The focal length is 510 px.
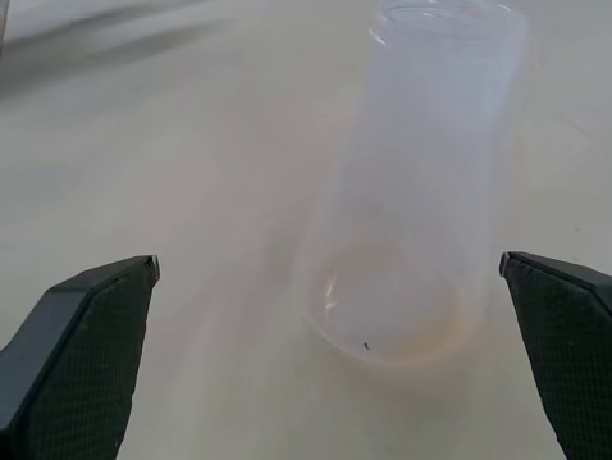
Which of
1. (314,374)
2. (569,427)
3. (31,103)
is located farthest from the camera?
(31,103)

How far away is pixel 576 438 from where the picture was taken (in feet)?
0.246

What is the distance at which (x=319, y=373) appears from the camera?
198 mm

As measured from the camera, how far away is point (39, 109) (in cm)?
35.9

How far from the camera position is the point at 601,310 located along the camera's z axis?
7.0cm

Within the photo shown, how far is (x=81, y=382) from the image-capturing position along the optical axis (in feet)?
0.218

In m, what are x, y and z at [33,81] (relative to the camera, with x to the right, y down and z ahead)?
(-0.208, -0.114, 0.389)

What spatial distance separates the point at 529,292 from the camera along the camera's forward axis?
92 mm

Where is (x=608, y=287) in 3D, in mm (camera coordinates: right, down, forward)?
(44, 8, 73)

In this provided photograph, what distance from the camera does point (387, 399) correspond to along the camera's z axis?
18.8 cm

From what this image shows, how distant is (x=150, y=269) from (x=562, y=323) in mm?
74

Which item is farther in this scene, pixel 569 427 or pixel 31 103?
pixel 31 103

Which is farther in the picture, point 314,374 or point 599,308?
point 314,374

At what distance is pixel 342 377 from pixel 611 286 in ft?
0.446

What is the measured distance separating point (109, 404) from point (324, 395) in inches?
4.97

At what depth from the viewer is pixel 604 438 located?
0.226 feet

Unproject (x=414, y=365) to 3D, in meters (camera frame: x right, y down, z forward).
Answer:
(0.043, 0.054, 0.200)

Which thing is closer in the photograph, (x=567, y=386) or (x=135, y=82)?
(x=567, y=386)

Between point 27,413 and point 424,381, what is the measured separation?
0.536ft

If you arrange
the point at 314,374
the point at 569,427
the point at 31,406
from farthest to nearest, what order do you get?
the point at 314,374 → the point at 569,427 → the point at 31,406

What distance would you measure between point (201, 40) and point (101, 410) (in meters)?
0.431

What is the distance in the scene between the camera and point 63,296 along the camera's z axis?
73mm
